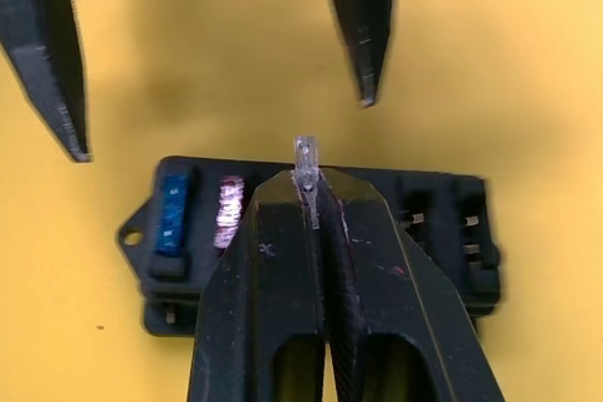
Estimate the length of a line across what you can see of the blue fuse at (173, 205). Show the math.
Actual size ≈ 2.2 cm
Edges: (167, 255), (177, 174)
Apparent size = √((177 − 167)² + (255 − 174)²) = 82 px
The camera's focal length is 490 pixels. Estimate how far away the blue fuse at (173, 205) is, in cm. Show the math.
Depth = focal length × actual size / apparent size = 490 × 2.2 / 82 = 13.1 cm
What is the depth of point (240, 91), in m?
0.175
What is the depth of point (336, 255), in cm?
7.2
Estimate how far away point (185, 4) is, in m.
0.187
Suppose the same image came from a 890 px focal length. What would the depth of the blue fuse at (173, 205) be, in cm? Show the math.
Depth = focal length × actual size / apparent size = 890 × 2.2 / 82 = 23.9 cm
